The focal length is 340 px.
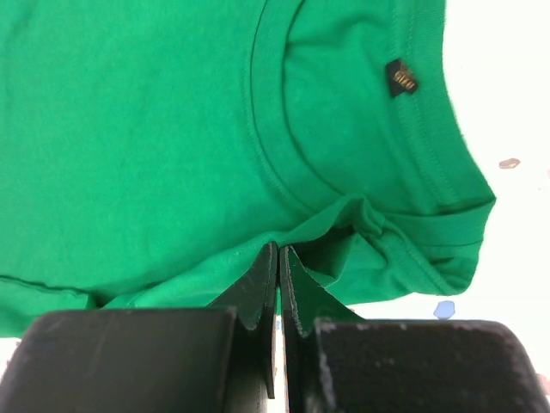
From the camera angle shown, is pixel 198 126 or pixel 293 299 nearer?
pixel 293 299

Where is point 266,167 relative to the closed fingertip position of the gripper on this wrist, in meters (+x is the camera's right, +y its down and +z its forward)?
(-0.008, -0.046, 0.062)

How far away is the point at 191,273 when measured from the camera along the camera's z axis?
0.233 meters

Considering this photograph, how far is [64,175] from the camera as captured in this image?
0.266 meters

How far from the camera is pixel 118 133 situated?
23.8cm

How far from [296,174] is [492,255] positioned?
123 millimetres

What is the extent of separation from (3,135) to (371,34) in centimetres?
29.0

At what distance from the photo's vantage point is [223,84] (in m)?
0.204

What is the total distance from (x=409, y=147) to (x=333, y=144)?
42 millimetres

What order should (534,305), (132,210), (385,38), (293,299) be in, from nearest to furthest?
(293,299) < (385,38) < (534,305) < (132,210)

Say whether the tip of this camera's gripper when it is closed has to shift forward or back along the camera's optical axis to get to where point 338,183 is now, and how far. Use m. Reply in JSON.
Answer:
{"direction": "forward", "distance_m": 0.054}

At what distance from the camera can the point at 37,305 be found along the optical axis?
0.324 m

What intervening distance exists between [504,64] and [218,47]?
15.1cm

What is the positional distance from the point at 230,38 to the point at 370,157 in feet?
0.346

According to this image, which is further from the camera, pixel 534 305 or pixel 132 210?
pixel 132 210

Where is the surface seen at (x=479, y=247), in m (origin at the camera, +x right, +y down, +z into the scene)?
(0.109, 0.020, 0.185)

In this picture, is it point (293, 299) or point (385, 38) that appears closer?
point (293, 299)

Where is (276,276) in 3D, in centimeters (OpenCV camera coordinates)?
(-0.2, 2.1, 10.8)

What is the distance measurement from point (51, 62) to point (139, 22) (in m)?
0.080

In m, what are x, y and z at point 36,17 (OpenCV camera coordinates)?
(-0.166, -0.131, 0.227)

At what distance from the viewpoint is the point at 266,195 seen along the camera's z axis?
21.9cm

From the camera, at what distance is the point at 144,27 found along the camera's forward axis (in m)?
0.207

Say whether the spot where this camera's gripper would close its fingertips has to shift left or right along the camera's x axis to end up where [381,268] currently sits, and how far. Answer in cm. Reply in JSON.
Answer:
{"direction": "right", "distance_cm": 6.1}

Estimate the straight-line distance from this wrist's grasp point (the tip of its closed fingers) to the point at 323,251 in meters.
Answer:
0.050

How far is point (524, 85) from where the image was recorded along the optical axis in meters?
0.161

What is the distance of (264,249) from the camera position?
13.4 cm

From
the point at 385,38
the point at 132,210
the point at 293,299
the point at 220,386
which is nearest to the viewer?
the point at 220,386
